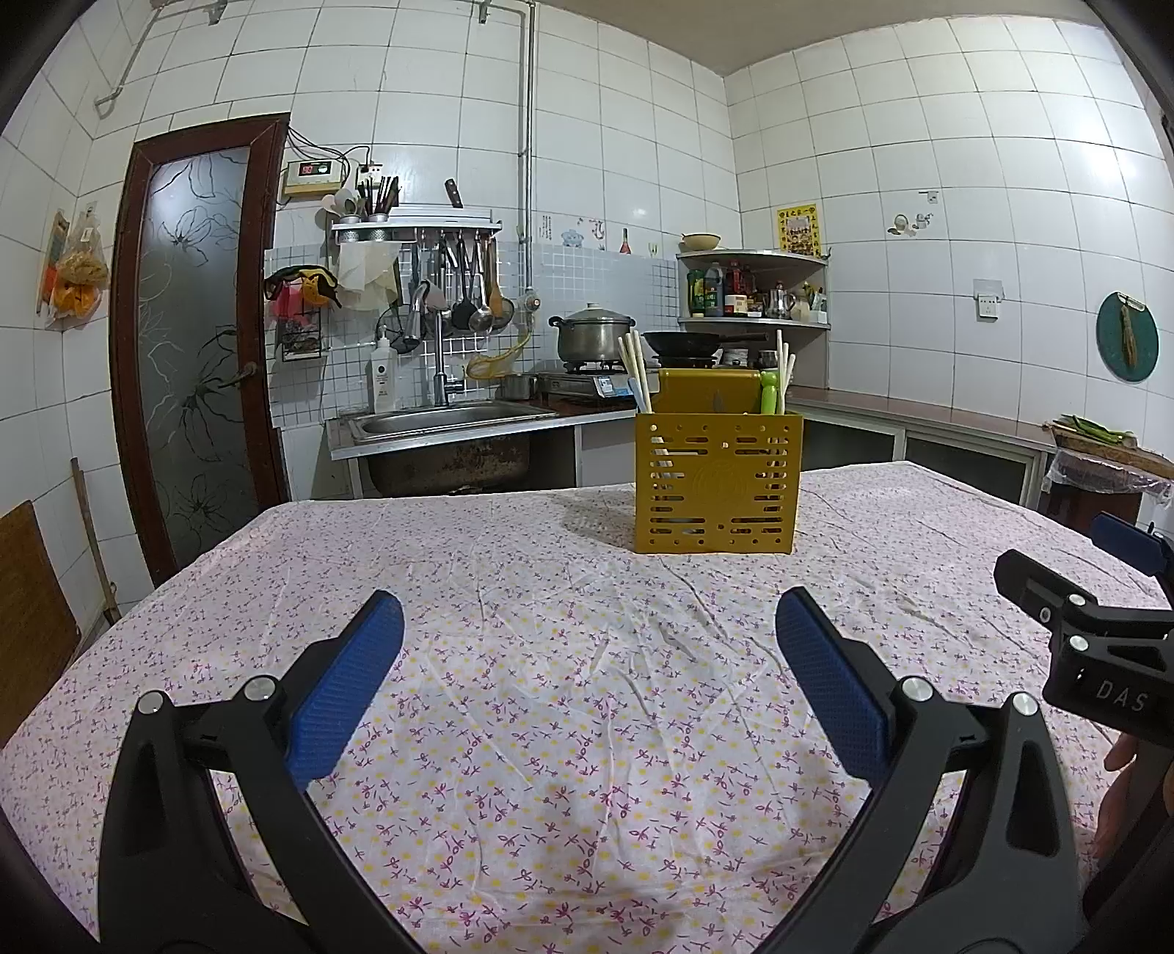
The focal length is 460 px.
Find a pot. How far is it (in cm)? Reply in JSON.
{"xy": [591, 334], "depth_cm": 138.1}
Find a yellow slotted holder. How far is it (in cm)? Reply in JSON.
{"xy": [717, 481], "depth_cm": 39.0}
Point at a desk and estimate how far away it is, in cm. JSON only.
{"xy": [513, 624], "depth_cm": 30.4}
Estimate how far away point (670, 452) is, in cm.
39.1
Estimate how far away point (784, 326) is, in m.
2.088
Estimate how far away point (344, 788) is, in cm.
15.2
